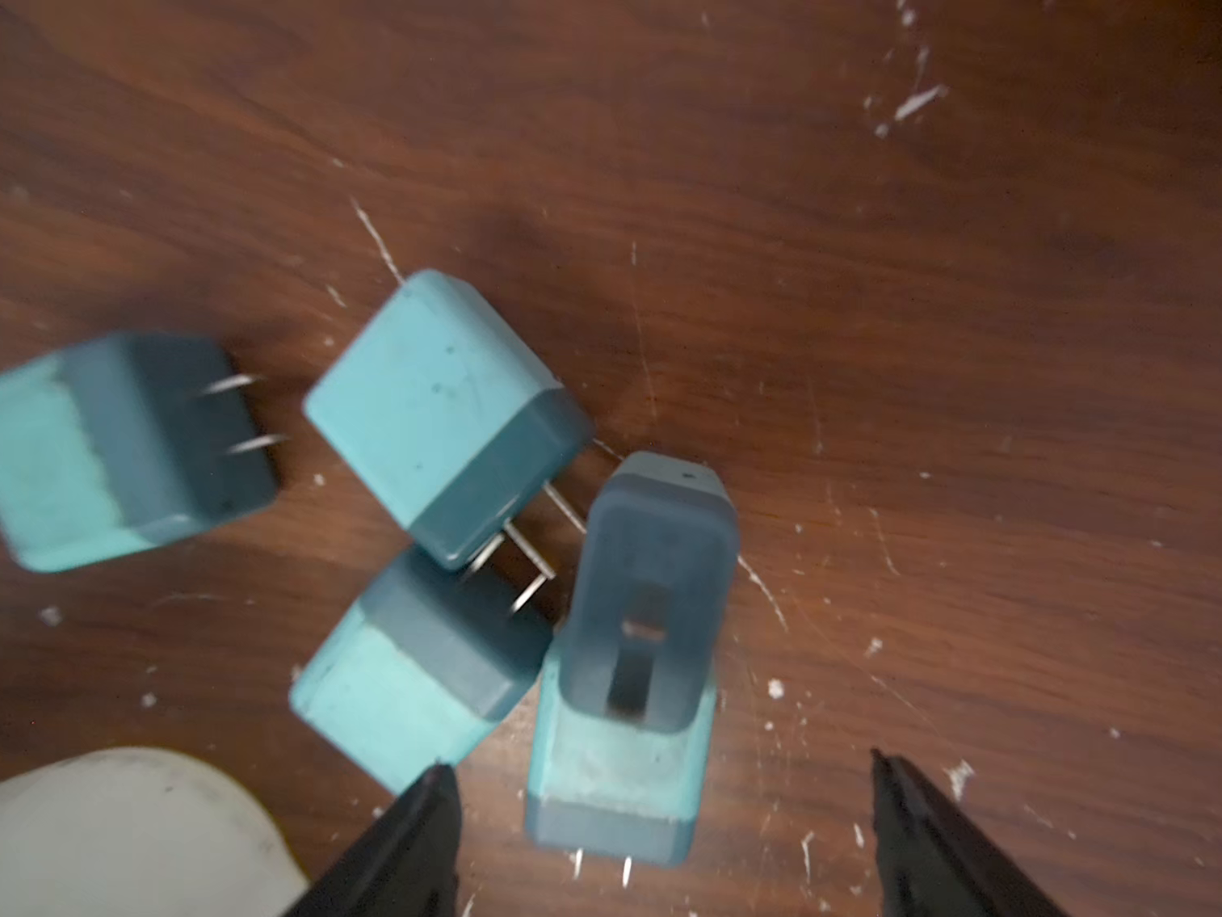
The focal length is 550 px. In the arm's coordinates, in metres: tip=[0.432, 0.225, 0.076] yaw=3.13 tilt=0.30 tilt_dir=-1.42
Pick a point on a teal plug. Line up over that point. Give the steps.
Teal plug: at (109, 446)
Spot straight below the gripper: (642, 720)
Gap right in the image: about -0.103 m
Gap up in the image: about 0.056 m
Image right, in the arm's axes = (cos(yaw), sin(yaw)) = (cos(3.13), sin(3.13)) = (-1.000, 0.012)
Image up, in the arm's axes = (-sin(yaw), cos(yaw)) = (-0.012, -1.000)
Move = gap right * image right + gap up * image up = -0.103 * (-1.000, 0.012) + 0.056 * (-0.012, -1.000) = (0.102, -0.057) m
Target = tip + move = (0.432, 0.225) + (0.102, -0.057) = (0.534, 0.168) m
Distance to move = sqrt(0.102^2 + (-0.057)^2) = 0.117 m
Lined up to begin with (within 0.02 m)? 0.117 >= 0.02, so no
